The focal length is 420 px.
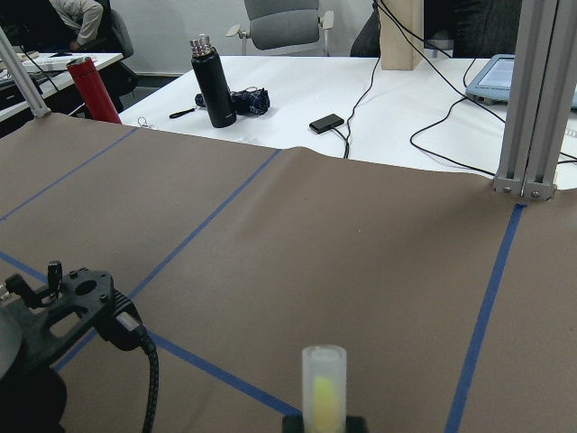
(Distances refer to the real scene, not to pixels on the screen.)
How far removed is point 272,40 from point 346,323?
2316 millimetres

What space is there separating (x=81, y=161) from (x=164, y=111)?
0.45 meters

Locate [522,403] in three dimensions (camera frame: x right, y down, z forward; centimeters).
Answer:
(19.9, 16.0, 35.2)

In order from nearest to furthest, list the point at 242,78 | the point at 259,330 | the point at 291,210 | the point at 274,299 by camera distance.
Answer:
the point at 259,330, the point at 274,299, the point at 291,210, the point at 242,78

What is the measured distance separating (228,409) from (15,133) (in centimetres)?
105.1

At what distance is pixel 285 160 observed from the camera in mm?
729

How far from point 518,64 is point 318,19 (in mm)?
2189

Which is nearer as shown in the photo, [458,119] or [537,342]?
[537,342]

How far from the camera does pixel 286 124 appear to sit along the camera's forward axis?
106.7cm

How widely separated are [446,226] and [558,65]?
0.21 metres

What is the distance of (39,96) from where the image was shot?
112.0 centimetres

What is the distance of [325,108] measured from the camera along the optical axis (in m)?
1.09

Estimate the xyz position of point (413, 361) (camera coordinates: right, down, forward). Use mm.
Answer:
(120, 141, 401)

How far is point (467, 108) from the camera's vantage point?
94.9 centimetres

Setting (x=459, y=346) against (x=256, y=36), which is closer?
(x=459, y=346)

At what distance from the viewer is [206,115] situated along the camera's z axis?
1.21 meters

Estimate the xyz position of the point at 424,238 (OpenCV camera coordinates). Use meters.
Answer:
(0.170, 0.030, 0.521)

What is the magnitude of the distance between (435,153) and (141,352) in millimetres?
656

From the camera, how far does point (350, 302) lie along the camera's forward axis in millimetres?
469

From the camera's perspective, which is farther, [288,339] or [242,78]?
[242,78]

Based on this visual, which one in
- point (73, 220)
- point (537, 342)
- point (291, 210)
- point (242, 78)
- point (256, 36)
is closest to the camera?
point (537, 342)

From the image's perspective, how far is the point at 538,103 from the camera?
0.46m

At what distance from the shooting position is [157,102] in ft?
4.45
